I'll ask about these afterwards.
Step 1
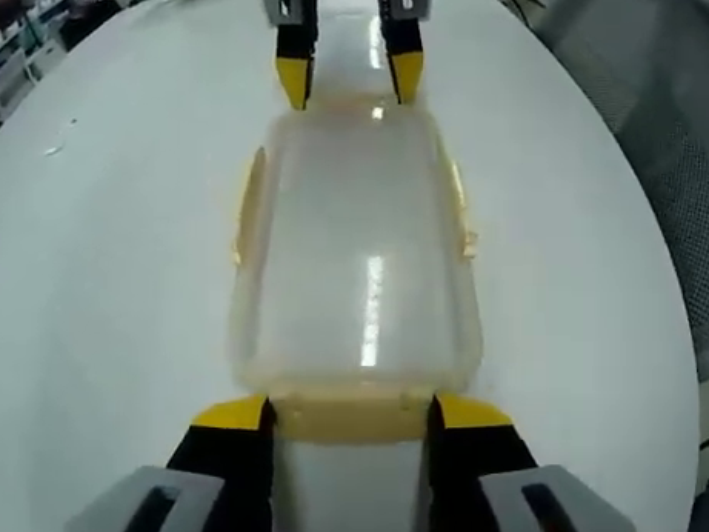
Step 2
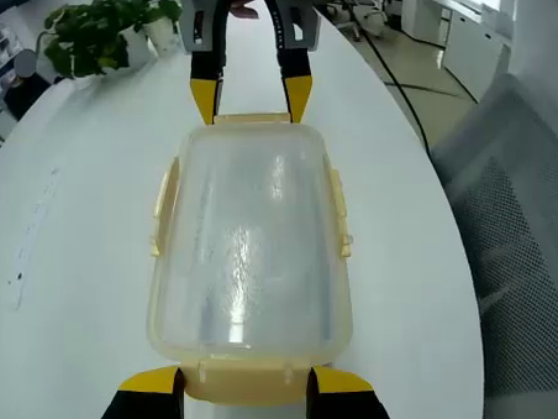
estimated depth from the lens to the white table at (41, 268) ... 24cm
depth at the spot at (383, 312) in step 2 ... 20cm
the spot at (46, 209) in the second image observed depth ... 30cm
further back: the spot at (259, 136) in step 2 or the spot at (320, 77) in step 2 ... the spot at (320, 77) in step 2
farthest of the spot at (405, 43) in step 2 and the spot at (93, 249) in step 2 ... the spot at (405, 43) in step 2
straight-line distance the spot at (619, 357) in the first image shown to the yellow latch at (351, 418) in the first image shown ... 14cm
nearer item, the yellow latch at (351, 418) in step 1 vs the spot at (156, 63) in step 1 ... the yellow latch at (351, 418) in step 1
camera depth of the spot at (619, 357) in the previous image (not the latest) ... 12cm
